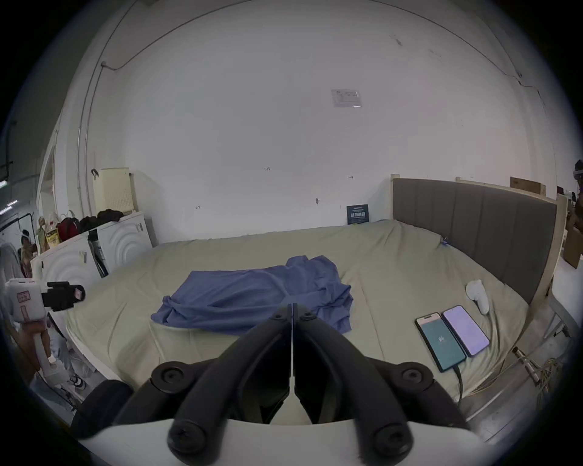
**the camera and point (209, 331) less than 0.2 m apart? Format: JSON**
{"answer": false}

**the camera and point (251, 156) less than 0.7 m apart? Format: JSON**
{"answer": false}

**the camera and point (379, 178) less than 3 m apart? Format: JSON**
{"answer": true}

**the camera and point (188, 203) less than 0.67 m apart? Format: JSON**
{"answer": false}

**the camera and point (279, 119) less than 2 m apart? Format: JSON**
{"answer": true}

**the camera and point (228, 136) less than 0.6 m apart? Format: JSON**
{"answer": false}

